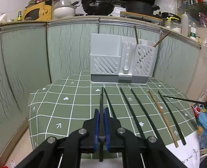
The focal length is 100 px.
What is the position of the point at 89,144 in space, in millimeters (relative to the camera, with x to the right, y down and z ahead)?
(-9, 43, 61)

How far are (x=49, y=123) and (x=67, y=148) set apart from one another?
0.578 feet

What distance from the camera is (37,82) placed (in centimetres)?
69.9

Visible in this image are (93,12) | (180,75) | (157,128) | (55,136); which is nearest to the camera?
(55,136)

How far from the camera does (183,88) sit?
70.4 centimetres

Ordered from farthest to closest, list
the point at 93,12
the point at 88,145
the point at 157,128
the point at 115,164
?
the point at 93,12 > the point at 157,128 > the point at 115,164 > the point at 88,145

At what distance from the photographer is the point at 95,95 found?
30.6 centimetres

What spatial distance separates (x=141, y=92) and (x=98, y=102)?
0.168 m

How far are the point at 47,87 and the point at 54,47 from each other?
55.9 cm

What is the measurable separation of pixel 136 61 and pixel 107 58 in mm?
106

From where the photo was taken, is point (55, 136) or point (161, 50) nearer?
point (55, 136)

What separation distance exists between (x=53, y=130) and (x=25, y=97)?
1.955 feet

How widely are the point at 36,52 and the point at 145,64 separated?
2.455 ft

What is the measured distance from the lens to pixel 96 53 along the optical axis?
340 millimetres

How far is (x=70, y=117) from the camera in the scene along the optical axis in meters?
0.219

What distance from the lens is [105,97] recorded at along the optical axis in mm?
302

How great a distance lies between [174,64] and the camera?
63.3 cm

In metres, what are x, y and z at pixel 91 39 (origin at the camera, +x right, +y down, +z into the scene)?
(-0.040, -0.153, 0.319)

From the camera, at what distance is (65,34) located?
665 mm

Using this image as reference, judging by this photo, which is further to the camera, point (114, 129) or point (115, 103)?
point (115, 103)

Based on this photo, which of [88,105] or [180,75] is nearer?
[88,105]

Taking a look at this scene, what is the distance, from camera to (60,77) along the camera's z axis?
854 millimetres

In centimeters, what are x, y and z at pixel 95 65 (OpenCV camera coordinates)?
(-2.8, -6.3, 33.9)
